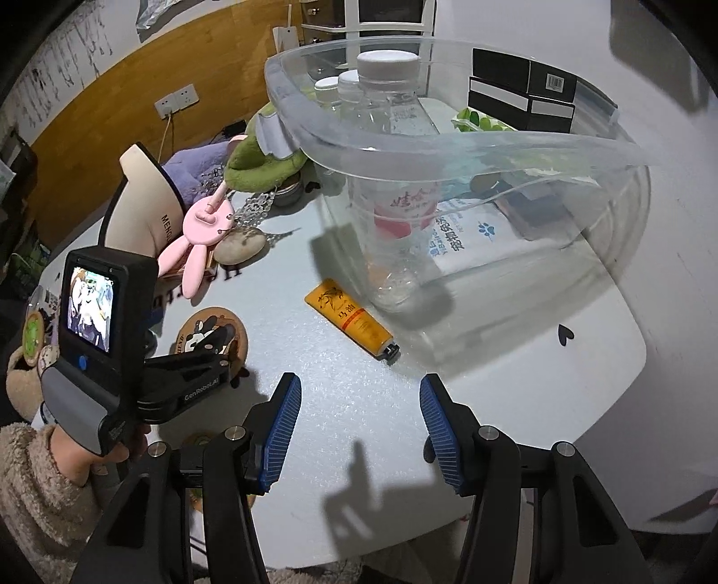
Next: the spot at pixel (568, 159) or the orange tube seen at (350, 321), which is closer to the camera?
Answer:
the spot at pixel (568, 159)
Camera distance of the spot at pixel (240, 296)?
Answer:
29.7 centimetres
Distance of the spot at pixel (575, 426) from camera < 40 centimetres?
Answer:
yes
Could you tell me how far apart the orange tube seen at (350, 321) and the spot at pixel (396, 355) really are?
Answer:
5.4 centimetres
The spot at pixel (453, 245) is how far from the camera?
Answer:
28.9 centimetres
Along the viewing direction, how far away is the spot at pixel (510, 128)?
Answer:
23.4 centimetres
What's the distance from my viewpoint to the spot at pixel (574, 381)?
Answer:
23.4 centimetres
